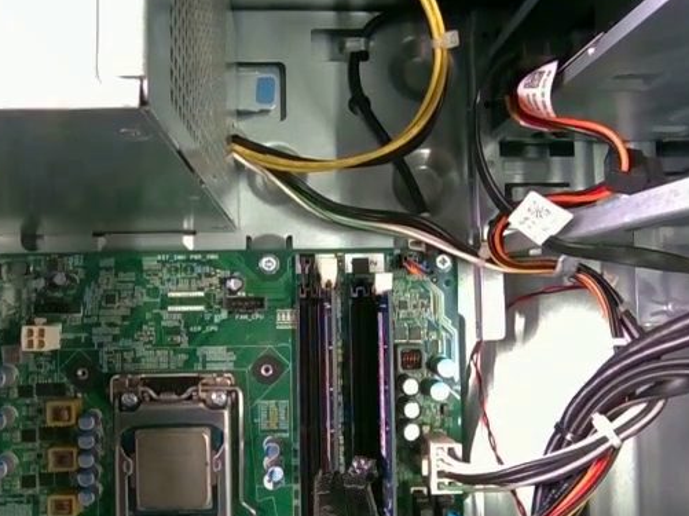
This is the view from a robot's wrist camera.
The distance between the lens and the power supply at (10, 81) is 8cm.
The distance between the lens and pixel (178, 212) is 18cm.
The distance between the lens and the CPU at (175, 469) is 21cm.
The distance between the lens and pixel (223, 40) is 19cm.
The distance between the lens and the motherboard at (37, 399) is 21cm.
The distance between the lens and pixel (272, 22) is 24cm.
